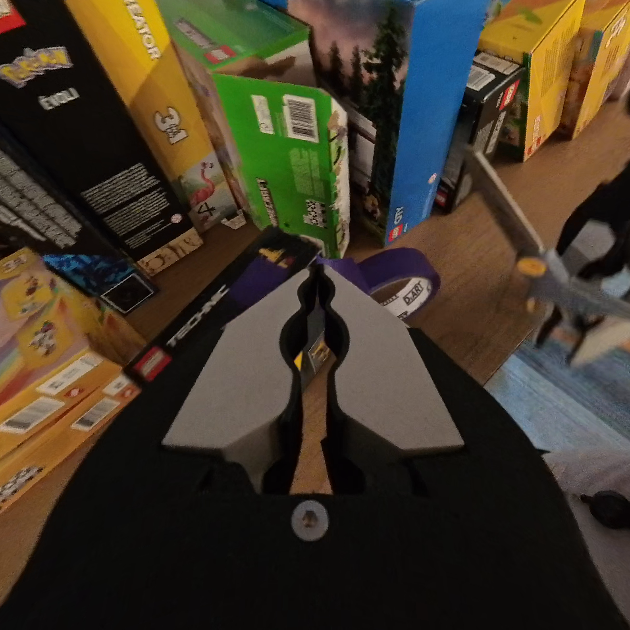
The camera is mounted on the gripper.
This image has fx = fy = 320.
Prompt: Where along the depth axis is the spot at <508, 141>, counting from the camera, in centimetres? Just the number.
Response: 38.8

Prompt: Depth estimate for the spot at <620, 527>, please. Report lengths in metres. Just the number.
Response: 0.254

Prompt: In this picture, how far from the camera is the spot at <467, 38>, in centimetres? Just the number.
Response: 21.4

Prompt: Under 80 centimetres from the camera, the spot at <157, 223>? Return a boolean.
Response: true

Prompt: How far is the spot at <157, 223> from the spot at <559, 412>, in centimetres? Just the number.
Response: 163.3

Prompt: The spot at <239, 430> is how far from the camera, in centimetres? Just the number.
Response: 6.9

